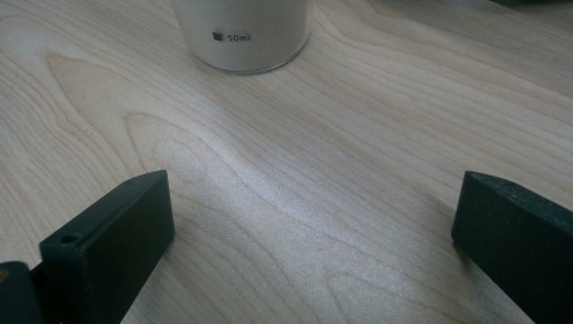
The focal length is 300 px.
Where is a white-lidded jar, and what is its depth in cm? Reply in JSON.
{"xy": [245, 34], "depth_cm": 11.0}
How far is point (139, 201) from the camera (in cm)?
6.7
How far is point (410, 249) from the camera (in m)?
0.09
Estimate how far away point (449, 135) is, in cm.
11.2
